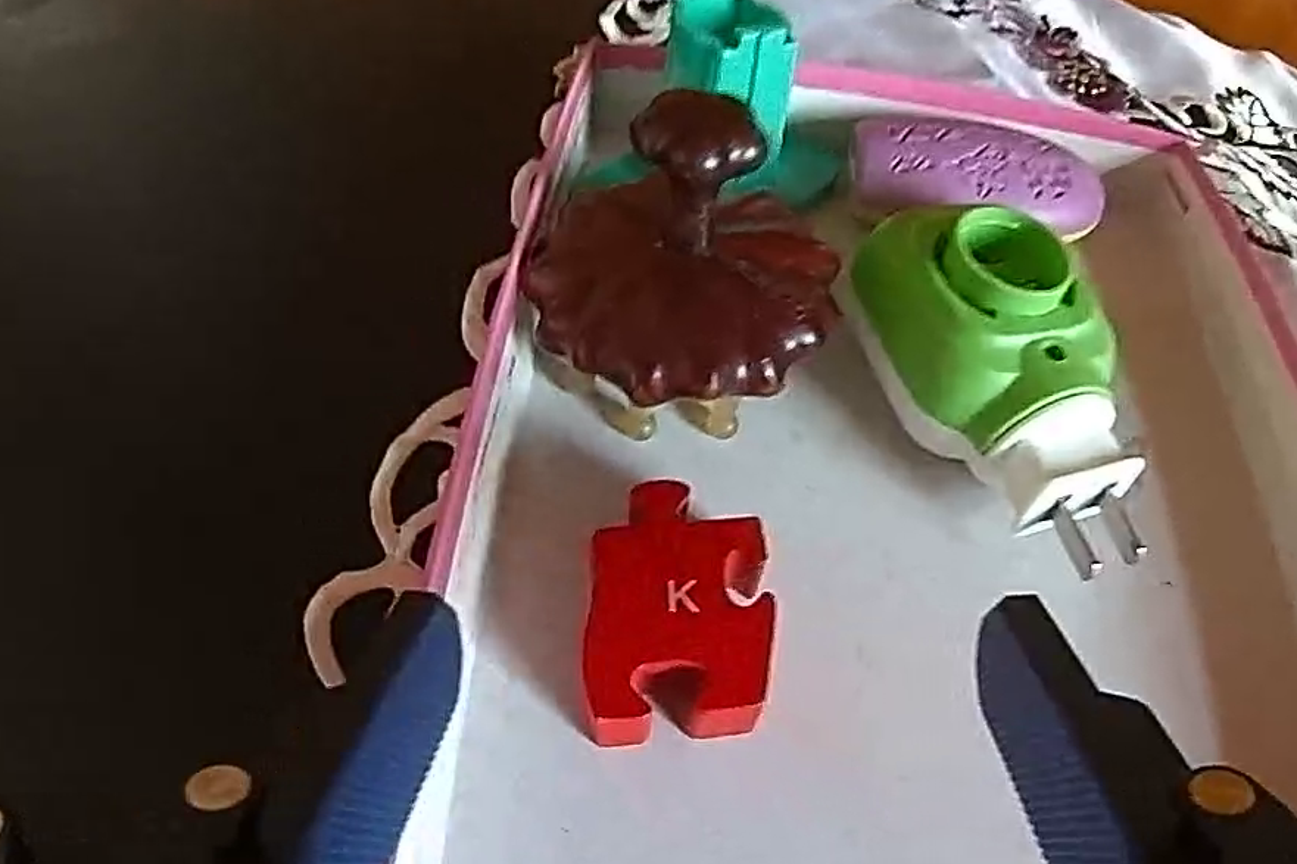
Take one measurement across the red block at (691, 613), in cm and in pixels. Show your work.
True size ≈ 3.2 cm
Edges: (589, 613), (775, 613)
Size in the image = 775 - 589 = 186 px
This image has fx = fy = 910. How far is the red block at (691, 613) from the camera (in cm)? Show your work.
Depth = focal length * true size / size in the image = 910 * 3.2 / 186 = 15.7 cm
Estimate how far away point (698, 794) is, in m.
0.14
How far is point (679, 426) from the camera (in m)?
0.19
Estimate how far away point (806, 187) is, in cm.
24.2
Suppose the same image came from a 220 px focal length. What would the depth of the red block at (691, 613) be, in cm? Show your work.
Depth = focal length * true size / size in the image = 220 * 3.2 / 186 = 3.8 cm
